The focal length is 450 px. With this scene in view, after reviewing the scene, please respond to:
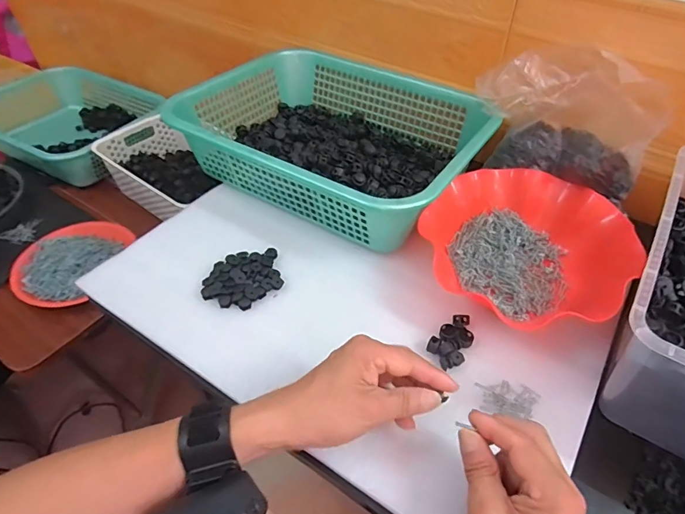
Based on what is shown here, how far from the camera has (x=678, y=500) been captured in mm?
346

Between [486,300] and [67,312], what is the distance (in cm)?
68.0

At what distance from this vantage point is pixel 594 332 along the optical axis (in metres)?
0.445

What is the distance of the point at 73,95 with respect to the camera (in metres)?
1.200

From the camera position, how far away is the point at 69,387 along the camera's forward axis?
4.428ft

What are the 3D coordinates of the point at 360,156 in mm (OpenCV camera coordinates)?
(25, -134, 598)

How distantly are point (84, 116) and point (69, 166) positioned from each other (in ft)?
1.125

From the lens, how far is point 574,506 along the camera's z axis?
27.0 cm

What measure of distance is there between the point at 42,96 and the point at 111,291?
0.932 m

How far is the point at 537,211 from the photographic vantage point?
1.763 feet

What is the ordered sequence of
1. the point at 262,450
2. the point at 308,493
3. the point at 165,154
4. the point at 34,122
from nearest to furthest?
the point at 262,450 → the point at 308,493 → the point at 165,154 → the point at 34,122

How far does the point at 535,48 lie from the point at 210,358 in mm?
529

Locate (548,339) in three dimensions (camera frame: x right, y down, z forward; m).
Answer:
(0.208, 0.083, 0.443)

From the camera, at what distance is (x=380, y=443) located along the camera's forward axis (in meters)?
0.385

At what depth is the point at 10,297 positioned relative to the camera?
76.9cm

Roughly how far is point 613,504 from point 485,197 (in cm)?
34.1

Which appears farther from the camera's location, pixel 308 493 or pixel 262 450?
pixel 308 493

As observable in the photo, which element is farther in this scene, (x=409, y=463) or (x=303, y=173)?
(x=303, y=173)

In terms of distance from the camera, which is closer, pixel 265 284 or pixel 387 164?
pixel 265 284

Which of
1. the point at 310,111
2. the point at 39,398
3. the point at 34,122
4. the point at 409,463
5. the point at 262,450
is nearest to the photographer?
the point at 262,450

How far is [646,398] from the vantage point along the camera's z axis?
35.1 cm

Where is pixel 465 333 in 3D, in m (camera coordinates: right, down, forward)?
(0.126, 0.077, 0.449)

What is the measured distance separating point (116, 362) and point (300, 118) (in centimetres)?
91.6
